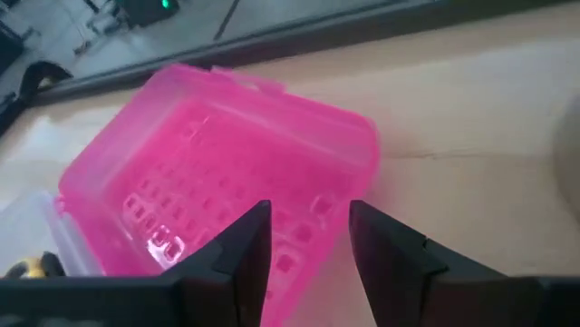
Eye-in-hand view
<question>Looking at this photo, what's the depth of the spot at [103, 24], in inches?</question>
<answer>125.9 in</answer>
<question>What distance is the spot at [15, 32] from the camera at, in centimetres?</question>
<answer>389.0 cm</answer>
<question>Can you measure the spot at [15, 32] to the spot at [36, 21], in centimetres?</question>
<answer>29.4 cm</answer>
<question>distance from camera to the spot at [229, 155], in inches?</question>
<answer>8.1 in</answer>
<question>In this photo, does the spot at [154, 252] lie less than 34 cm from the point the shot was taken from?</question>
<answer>yes</answer>
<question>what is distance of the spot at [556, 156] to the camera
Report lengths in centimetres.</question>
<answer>12.1 cm</answer>
